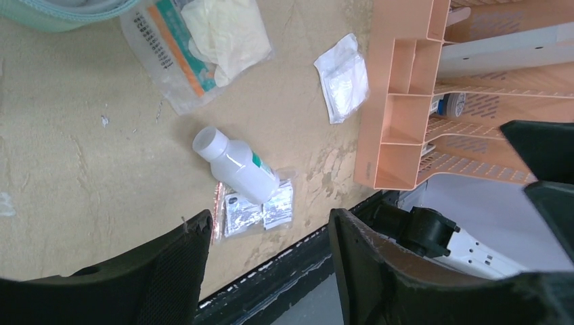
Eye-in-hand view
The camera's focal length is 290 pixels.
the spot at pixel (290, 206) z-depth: 0.394 m
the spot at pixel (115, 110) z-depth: 0.227 m
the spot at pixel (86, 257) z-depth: 0.240 m
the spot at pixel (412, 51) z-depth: 0.435 m
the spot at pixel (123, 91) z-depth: 0.228 m
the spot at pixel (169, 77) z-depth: 0.250 m
